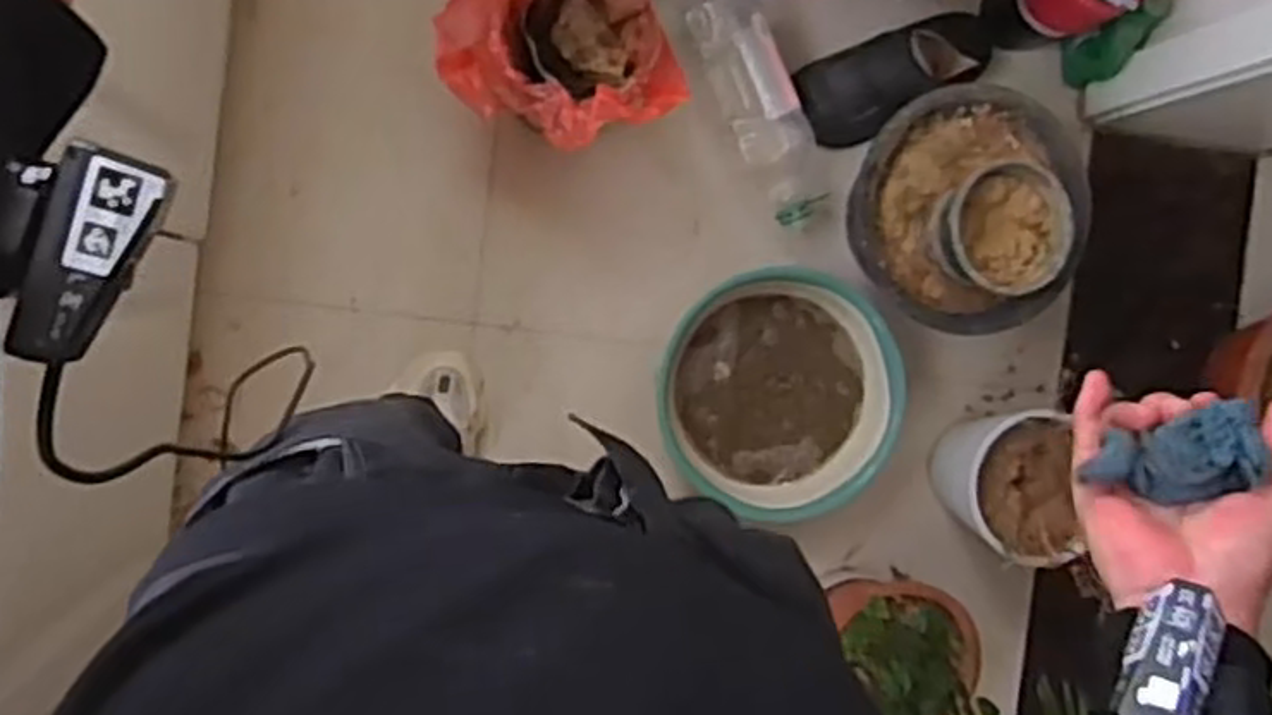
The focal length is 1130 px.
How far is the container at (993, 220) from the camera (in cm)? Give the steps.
Endpoints: (929, 230), (1075, 230)
Actual span ≈ 16.7 cm
Apparent span = 1075 − 929 = 146 px
Distance from the camera = focal length × actual span ÷ apparent span = 1130 × 16.7 ÷ 146 = 129.3 cm
